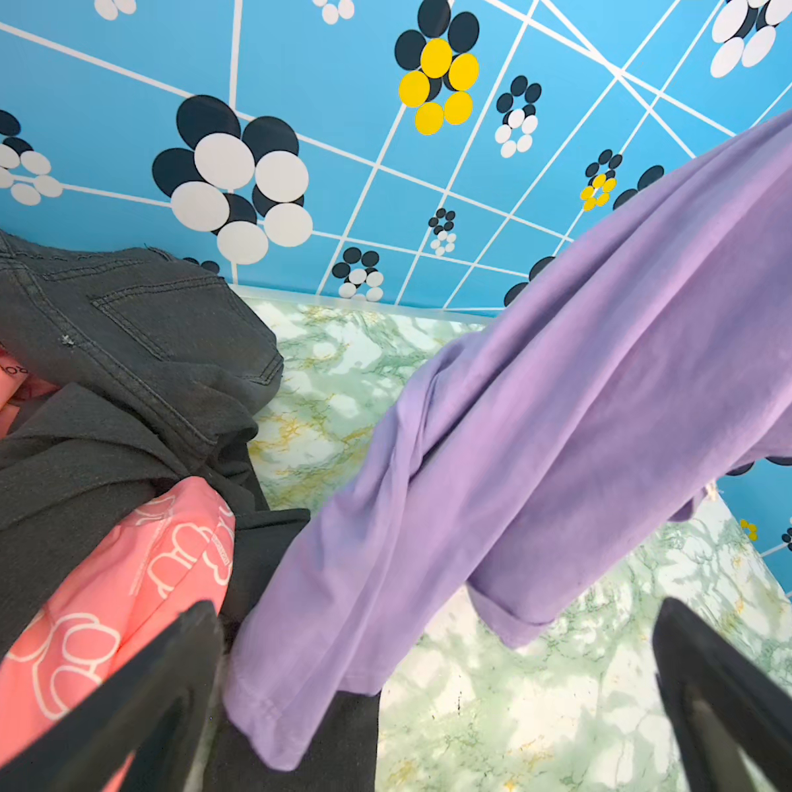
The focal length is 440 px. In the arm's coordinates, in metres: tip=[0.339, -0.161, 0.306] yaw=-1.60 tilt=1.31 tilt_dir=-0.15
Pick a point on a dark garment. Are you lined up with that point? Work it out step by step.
Dark garment: at (131, 322)
Where the gripper would land if lowered vertically: (228, 789)
Error right in the image: about -0.171 m
Error up in the image: about 0.260 m
Image right, in the arm's axes = (cos(yaw), sin(yaw)) = (cos(-1.60), sin(-1.60)) = (-0.029, -1.000)
Image up, in the arm's axes = (-sin(yaw), cos(yaw)) = (1.000, -0.029)
Move = error right * image right + error up * image up = -0.171 * (-0.029, -1.000) + 0.260 * (1.000, -0.029) = (0.265, 0.163) m
Target = tip + move = (0.339, -0.161) + (0.265, 0.163) = (0.604, 0.002) m
Length of the move = sqrt(0.265^2 + 0.163^2) = 0.311 m
Lined up (within 0.02 m)? 0.311 >= 0.02, so no
